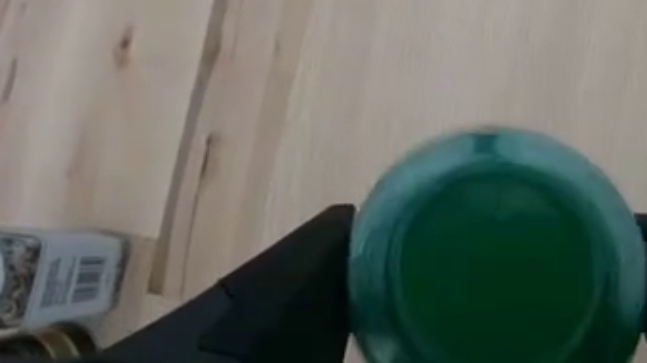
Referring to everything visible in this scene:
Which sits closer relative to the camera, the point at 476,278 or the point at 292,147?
the point at 476,278

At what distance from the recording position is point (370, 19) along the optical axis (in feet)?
0.693

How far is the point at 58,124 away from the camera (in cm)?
40.7

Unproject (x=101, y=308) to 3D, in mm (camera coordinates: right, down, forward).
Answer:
(-118, 69, 371)

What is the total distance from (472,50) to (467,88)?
1.3 cm

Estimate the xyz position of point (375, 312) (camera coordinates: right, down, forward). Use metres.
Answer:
(0.008, 0.019, 0.092)

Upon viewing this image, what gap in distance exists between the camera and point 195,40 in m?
0.391

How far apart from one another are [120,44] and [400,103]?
0.255 meters

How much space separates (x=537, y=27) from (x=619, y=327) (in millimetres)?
137

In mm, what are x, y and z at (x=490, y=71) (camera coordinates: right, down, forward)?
(56, -37, 199)

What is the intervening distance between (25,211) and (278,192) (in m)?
0.251

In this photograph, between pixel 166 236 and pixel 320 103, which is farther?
pixel 166 236

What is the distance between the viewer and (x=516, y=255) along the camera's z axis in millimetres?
86

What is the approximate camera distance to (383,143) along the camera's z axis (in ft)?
0.672

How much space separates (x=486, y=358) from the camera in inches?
3.38

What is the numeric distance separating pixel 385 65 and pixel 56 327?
0.805ft

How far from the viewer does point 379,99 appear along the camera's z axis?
0.679 ft

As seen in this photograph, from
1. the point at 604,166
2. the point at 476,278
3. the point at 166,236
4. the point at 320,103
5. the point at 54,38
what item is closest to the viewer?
the point at 476,278

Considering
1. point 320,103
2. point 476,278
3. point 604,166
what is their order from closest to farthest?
point 476,278
point 604,166
point 320,103

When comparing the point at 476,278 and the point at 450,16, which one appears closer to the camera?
the point at 476,278

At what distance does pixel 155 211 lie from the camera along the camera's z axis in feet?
1.262

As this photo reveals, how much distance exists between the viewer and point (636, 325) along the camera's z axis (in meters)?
0.085

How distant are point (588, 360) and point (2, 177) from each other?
0.400 metres
